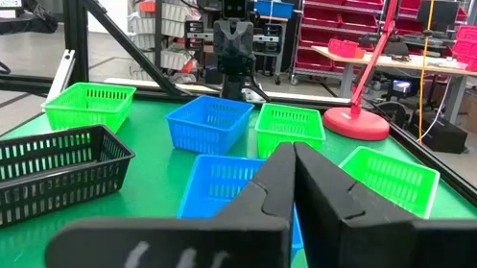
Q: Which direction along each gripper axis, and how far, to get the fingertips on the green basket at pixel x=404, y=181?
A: Right: 189 mm, down: 200 mm, forward: 266 mm
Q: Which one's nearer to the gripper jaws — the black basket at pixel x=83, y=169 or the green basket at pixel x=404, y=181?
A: The black basket
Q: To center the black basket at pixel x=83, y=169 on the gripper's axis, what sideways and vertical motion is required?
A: Left: 204 mm, down: 133 mm
